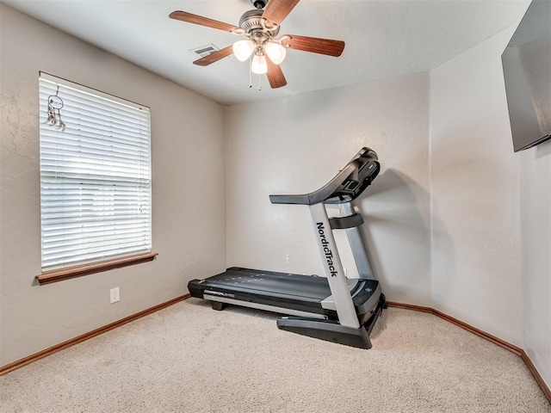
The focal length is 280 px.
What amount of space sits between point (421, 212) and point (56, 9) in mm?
3274

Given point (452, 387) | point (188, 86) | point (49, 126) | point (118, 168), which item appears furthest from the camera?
point (188, 86)

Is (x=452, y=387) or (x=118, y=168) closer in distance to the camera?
(x=452, y=387)

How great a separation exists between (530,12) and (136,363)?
305 centimetres

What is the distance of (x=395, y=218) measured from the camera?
279 cm

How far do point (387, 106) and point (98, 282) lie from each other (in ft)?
10.2

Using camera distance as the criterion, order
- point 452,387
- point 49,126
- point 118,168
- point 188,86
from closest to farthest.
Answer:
point 452,387 < point 49,126 < point 118,168 < point 188,86

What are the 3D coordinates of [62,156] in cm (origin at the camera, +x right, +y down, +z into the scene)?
(-158, -37, 205)

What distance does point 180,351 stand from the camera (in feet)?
6.57

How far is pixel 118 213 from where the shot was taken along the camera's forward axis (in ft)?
8.04

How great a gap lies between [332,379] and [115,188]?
2.26 meters

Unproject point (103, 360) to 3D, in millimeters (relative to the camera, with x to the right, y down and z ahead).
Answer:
(-1177, 1053, 1893)

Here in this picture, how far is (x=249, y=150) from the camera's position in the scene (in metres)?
3.58

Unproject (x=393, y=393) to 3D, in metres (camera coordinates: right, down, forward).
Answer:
(0.66, 1.05, 1.55)

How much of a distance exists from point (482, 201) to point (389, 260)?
3.23 feet

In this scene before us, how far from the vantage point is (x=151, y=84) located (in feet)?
8.92

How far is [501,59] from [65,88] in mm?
3100

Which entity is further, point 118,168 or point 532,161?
point 118,168

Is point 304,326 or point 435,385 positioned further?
point 304,326

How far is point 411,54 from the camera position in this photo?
234 cm

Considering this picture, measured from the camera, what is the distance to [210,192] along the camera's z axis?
348 centimetres

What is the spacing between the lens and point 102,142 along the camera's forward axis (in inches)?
91.0

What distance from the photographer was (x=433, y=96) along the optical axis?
2.62 m
